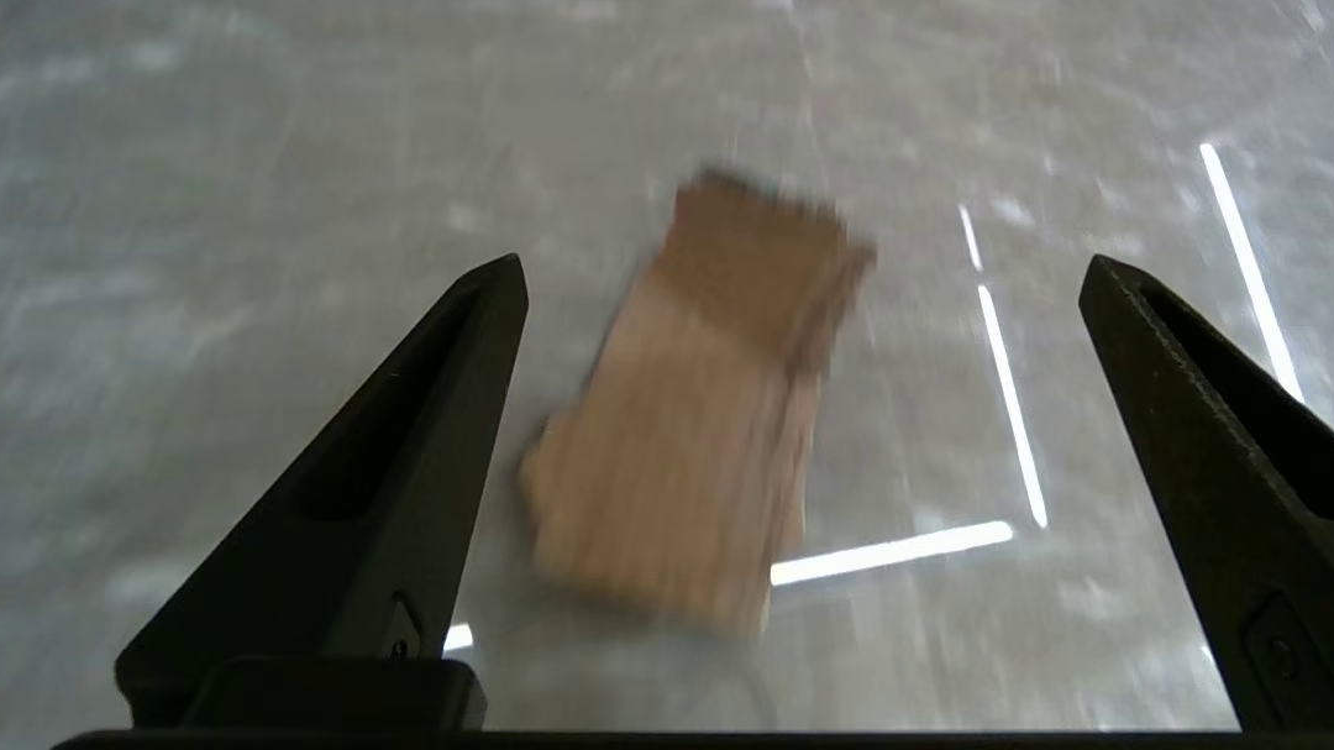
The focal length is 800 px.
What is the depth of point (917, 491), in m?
0.226
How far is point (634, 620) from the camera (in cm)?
19.9
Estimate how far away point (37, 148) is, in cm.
19.7
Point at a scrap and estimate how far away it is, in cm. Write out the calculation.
Position in the image: (700, 415)
Opposite edges: (624, 604), (763, 189)
Span in the image = √((763 - 624)² + (604 - 189)²) = 438 px
Physical span ≈ 12.3 cm
Distance from the camera = focal length × physical span / span in the image = 800 × 12.3 / 438 = 22.5 cm
